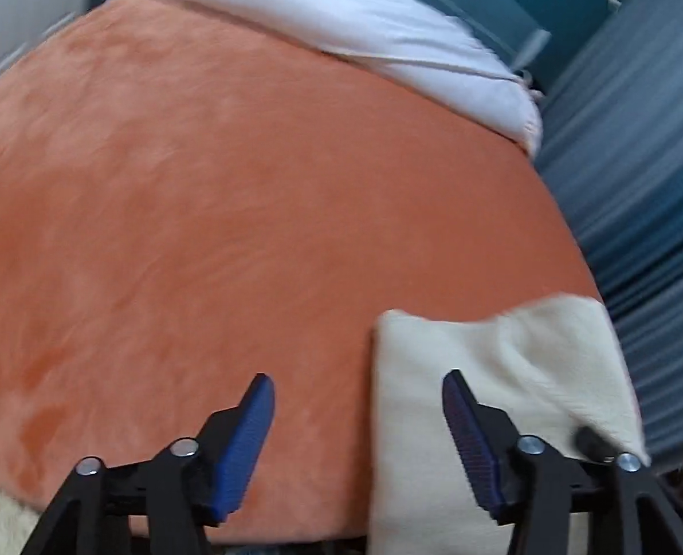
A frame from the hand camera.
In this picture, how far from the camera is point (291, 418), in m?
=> It's 0.307 m away.
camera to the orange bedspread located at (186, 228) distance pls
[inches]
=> Depth: 14.2 in.
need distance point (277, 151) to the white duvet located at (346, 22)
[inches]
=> Roughly 24.5 in.
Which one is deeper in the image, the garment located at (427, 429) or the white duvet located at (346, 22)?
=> Looks like the white duvet.
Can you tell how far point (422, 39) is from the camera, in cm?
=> I'd estimate 95.9 cm.
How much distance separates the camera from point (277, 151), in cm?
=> Looks like 50.9 cm.
